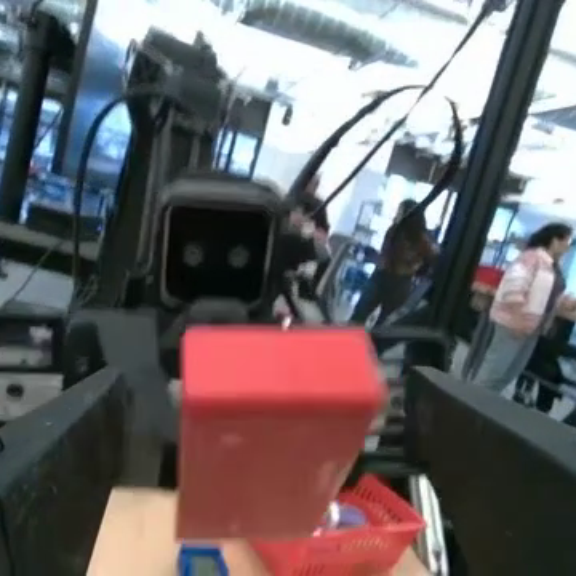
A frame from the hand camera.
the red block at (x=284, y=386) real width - 3.3 centimetres
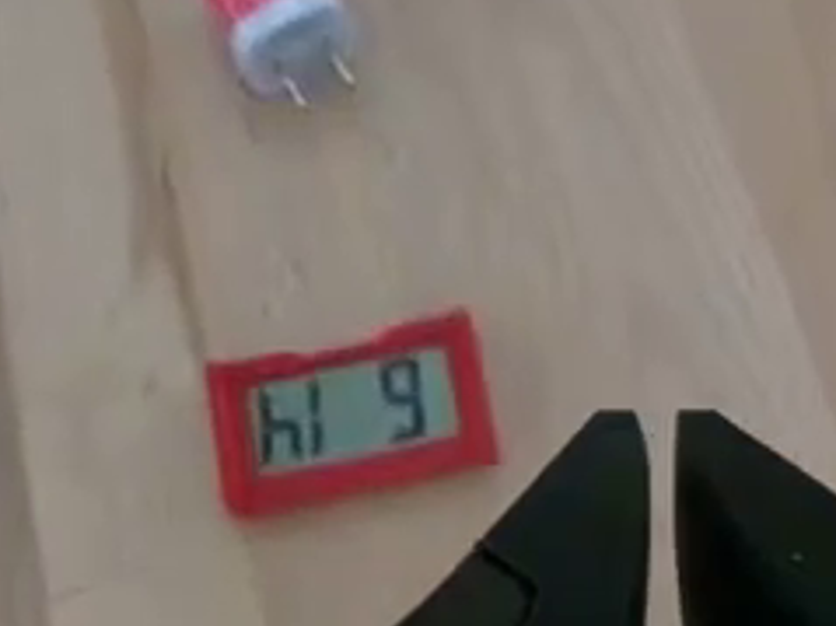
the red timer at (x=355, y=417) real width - 3.3 centimetres
